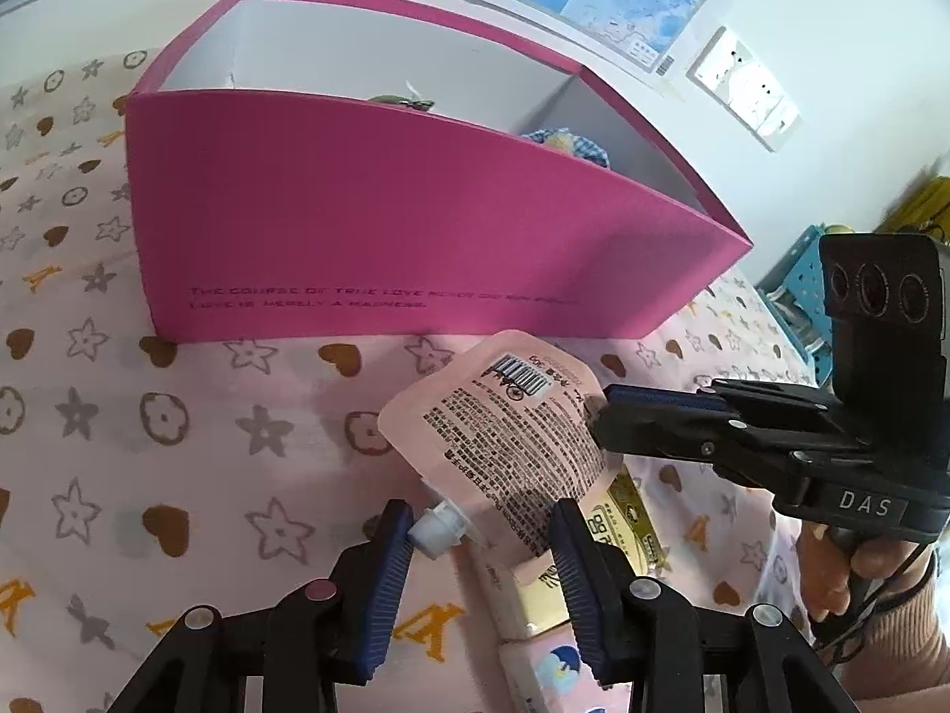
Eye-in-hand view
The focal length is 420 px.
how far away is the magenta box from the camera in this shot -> The range from the camera to the magenta box is 13.8 centimetres.
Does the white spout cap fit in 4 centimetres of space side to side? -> Yes.
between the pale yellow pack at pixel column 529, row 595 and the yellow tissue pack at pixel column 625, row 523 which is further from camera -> In this photo, of the pale yellow pack at pixel column 529, row 595 and the yellow tissue pack at pixel column 625, row 523, the more distant one is the yellow tissue pack.
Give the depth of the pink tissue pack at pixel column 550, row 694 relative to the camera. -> Measured from the camera, the pink tissue pack at pixel column 550, row 694 is 10.6 centimetres away.
